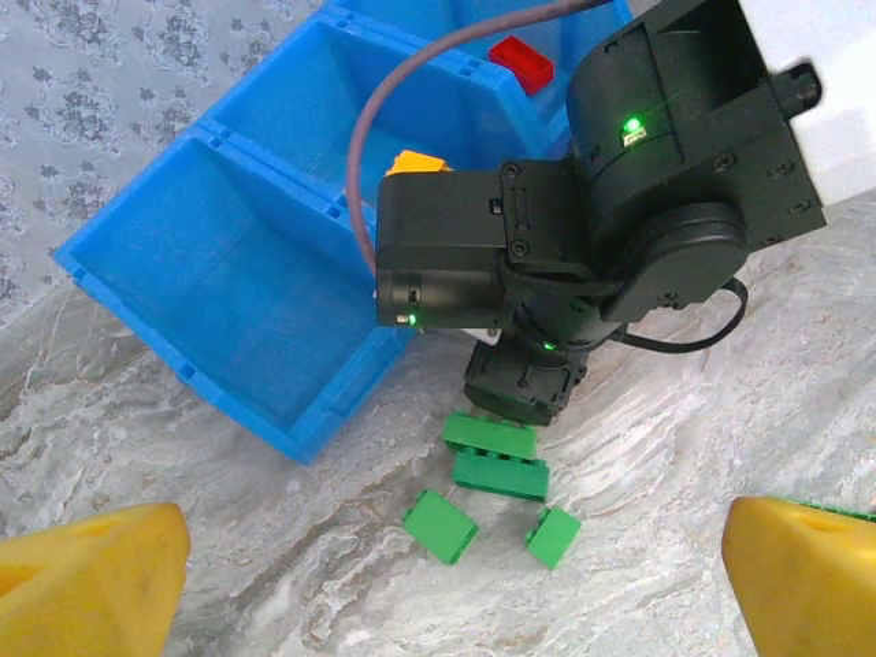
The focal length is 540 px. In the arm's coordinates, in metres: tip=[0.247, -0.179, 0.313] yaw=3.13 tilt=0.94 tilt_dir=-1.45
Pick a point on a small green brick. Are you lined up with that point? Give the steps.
Small green brick: at (463, 431)
Where the gripper would land if lowered straight down: (535, 589)
Offset right in the picture ≈ -0.041 m
Offset up in the picture ≈ 0.099 m
Picture right, in the arm's axes = (cos(yaw), sin(yaw)) = (cos(3.13), sin(3.13)) = (-1.000, 0.012)
Picture up, in the arm's axes = (-sin(yaw), cos(yaw)) = (-0.012, -1.000)
Move = offset right × picture right + offset up × picture up = -0.041 × (-1.000, 0.012) + 0.099 × (-0.012, -1.000) = (0.040, -0.099) m
Target = tip + move = (0.247, -0.179) + (0.040, -0.099) = (0.287, -0.278) m
Distance to move = √(0.040² + (-0.099)²) = 0.107 m
Lined up (within 0.02 m)? 0.107 ≥ 0.02, so no
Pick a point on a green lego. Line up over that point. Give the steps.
Green lego: at (435, 523)
Where the gripper would land if lowered straight down: (535, 589)
Offset right in the picture ≈ -0.060 m
Offset up in the picture ≈ 0.038 m
Picture right, in the arm's axes = (cos(yaw), sin(yaw)) = (cos(3.13), sin(3.13)) = (-1.000, 0.012)
Picture up, in the arm's axes = (-sin(yaw), cos(yaw)) = (-0.012, -1.000)
Move = offset right × picture right + offset up × picture up = -0.060 × (-1.000, 0.012) + 0.038 × (-0.012, -1.000) = (0.060, -0.039) m
Target = tip + move = (0.247, -0.179) + (0.060, -0.039) = (0.307, -0.218) m
Distance to move = √(0.060² + (-0.039)²) = 0.072 m
Already lined up (within 0.02 m)? 0.072 ≥ 0.02, so no
